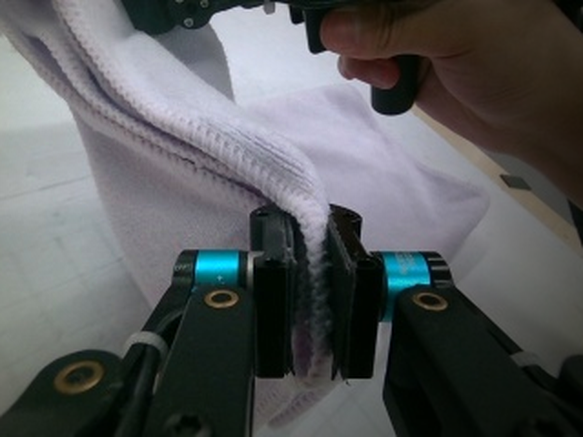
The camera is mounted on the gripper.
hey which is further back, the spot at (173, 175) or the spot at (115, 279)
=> spot at (115, 279)
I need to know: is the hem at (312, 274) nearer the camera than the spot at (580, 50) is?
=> yes
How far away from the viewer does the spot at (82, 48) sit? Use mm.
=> 105
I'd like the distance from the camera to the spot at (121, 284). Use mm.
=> 182
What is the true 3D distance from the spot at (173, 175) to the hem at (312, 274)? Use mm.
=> 57
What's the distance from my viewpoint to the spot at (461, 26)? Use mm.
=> 156
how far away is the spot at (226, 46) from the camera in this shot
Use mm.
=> 386
